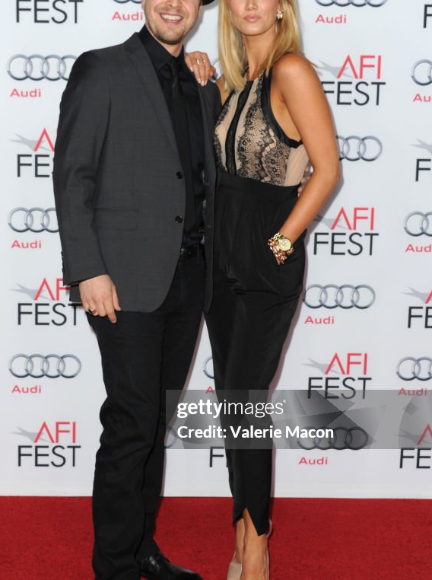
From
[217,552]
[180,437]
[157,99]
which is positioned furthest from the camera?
[180,437]

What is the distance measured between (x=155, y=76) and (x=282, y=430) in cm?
188

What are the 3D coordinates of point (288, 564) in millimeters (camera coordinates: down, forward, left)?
(1093, 3035, -289)

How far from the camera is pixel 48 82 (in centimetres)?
330

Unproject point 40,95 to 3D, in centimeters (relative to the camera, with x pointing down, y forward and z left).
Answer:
(-85, 330, 77)

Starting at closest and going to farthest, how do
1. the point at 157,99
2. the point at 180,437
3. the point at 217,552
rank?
the point at 157,99 < the point at 217,552 < the point at 180,437

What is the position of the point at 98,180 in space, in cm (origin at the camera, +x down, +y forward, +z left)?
(-36, 251, 39)

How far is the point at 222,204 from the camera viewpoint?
2758 millimetres

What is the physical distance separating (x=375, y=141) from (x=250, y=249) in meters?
1.09

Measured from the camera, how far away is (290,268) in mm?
2718

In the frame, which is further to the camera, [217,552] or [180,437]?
[180,437]

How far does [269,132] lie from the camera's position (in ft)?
8.62

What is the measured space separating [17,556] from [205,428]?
1081mm

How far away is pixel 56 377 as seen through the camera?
3.56 metres

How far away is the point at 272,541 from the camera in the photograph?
10.6 feet

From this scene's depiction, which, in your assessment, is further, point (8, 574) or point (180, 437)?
point (180, 437)

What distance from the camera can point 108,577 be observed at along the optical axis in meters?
2.53

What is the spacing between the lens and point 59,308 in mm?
3502

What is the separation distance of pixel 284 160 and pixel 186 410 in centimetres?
150

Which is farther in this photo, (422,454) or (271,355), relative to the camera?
(422,454)

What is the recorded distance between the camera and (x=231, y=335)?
275 cm

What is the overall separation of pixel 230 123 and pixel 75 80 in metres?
0.59

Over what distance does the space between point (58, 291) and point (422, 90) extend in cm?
187
